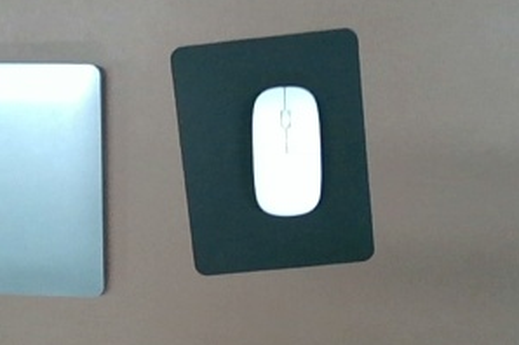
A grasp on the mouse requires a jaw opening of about 5.9 centimeters.
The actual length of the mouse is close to 11.3 centimeters.
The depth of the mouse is 58.1 centimeters.
